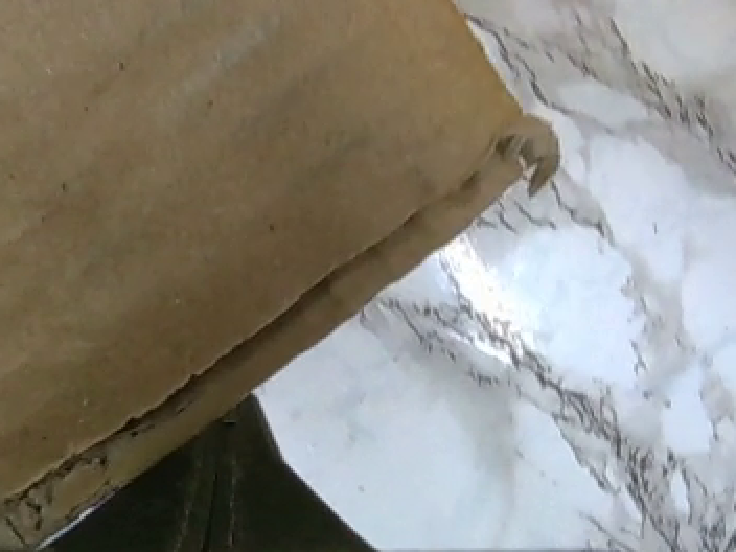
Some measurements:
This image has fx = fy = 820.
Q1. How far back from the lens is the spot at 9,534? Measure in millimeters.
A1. 95

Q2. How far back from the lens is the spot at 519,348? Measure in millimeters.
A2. 295

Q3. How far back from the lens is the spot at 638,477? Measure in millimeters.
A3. 313

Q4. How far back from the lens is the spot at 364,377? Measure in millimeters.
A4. 291

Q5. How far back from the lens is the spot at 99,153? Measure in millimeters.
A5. 88

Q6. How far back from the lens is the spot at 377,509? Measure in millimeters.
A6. 305

